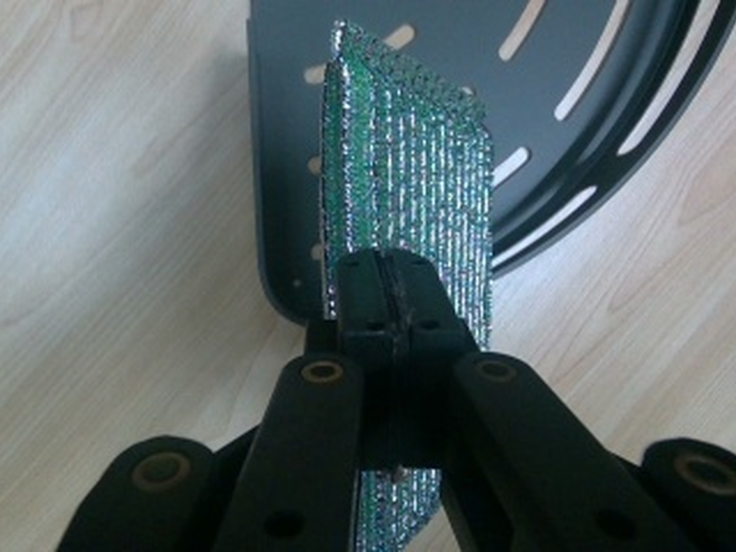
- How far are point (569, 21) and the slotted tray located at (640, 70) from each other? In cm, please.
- 4.3 cm.
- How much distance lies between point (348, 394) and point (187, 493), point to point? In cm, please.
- 2.4 cm.
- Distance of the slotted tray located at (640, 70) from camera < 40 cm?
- Yes.
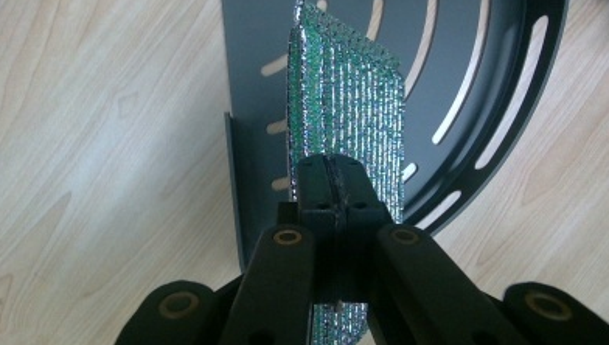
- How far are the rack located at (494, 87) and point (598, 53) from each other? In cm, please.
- 8.8 cm.
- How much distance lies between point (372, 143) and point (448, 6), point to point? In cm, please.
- 16.1 cm.
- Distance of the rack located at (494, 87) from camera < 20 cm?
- No.
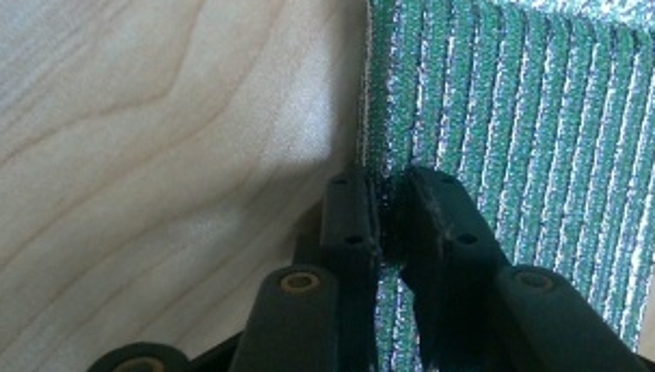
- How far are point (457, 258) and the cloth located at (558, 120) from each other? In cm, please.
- 5.4 cm.
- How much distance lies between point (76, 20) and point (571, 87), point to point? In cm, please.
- 10.5 cm.
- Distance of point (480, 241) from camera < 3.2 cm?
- No.
